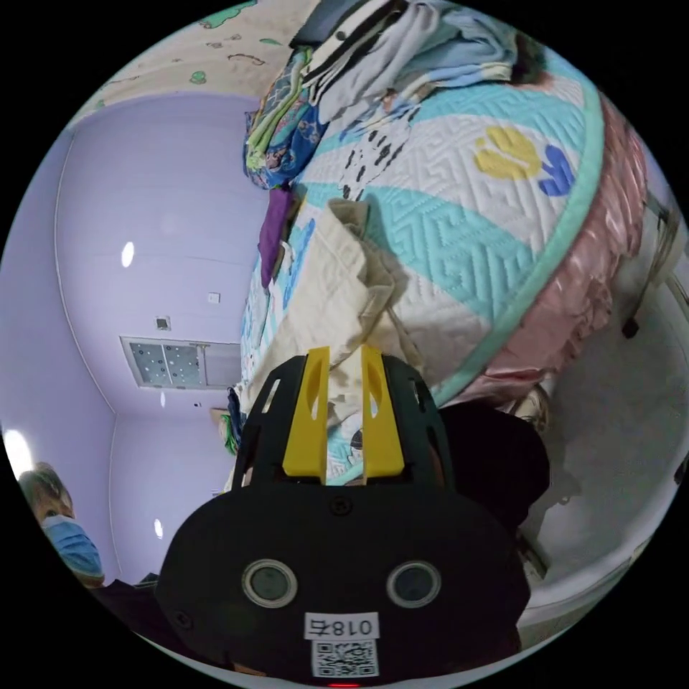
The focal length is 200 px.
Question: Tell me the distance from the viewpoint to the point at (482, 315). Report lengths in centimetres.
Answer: 10.8

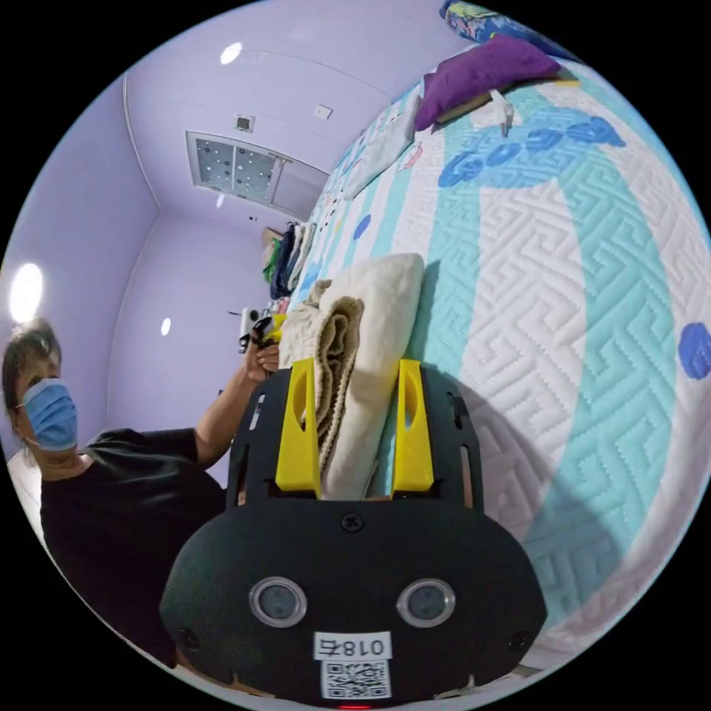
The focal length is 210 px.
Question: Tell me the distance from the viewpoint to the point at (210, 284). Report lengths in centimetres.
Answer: 219.6

